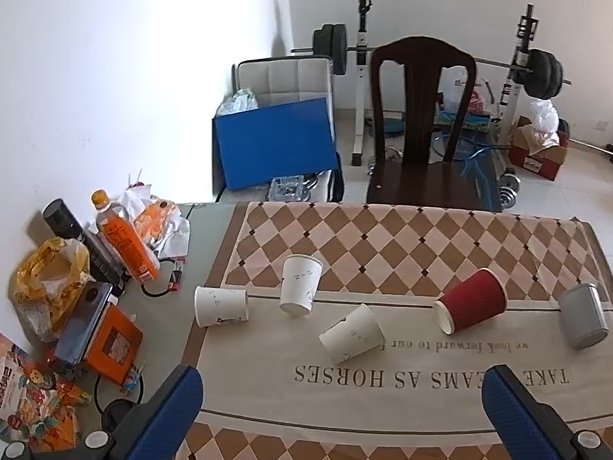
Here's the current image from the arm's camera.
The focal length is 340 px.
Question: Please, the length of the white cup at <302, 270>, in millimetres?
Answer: 106

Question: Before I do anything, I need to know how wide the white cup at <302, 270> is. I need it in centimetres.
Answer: 6.1

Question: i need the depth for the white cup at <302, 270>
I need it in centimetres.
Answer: 58.3

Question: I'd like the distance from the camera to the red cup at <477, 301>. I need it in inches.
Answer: 20.7

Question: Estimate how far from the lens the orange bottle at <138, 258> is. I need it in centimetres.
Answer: 59.2

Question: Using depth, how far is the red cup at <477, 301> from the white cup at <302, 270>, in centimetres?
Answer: 30.0

